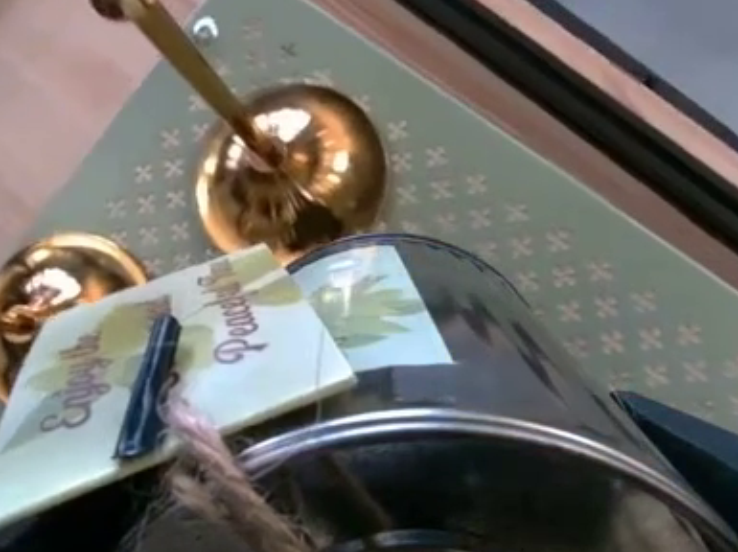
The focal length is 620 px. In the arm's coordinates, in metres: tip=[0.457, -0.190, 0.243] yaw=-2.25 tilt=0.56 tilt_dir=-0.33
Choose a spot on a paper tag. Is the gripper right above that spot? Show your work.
Paper tag: pixel (263, 365)
Going straight down, the gripper lands at: (405, 415)
Offset right in the picture ≈ -0.012 m
Offset up in the picture ≈ 0.007 m
Picture right, in the arm's axes = (cos(yaw), sin(yaw)) = (cos(-2.25), sin(-2.25)) = (-0.628, -0.778)
Picture up, in the arm's axes = (-sin(yaw), cos(yaw)) = (0.778, -0.628)
Move = offset right · picture right + offset up · picture up = -0.012 · (-0.628, -0.778) + 0.007 · (0.778, -0.628) = (0.013, 0.005) m
Goal = tip + move = (0.457, -0.190) + (0.013, 0.005) = (0.470, -0.185) m
Length of the move = √(0.013² + 0.005²) = 0.014 m
Lined up (within 0.02 m)? 0.014 < 0.02, so yes
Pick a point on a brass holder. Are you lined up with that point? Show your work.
Brass holder: pixel (292, 165)
Going straight down, the gripper lands at: (405, 415)
Offset right in the picture ≈ -0.042 m
Offset up in the picture ≈ 0.078 m
Picture right, in the arm's axes = (cos(yaw), sin(yaw)) = (cos(-2.25), sin(-2.25)) = (-0.628, -0.778)
Picture up, in the arm's axes = (-sin(yaw), cos(yaw)) = (0.778, -0.628)
Move = offset right · picture right + offset up · picture up = -0.042 · (-0.628, -0.778) + 0.078 · (0.778, -0.628) = (0.087, -0.016) m
Goal = tip + move = (0.457, -0.190) + (0.087, -0.016) = (0.544, -0.206) m
Length of the move = √(0.087² + (-0.016)²) = 0.088 m
Lined up (within 0.02 m)? 0.088 ≥ 0.02, so no
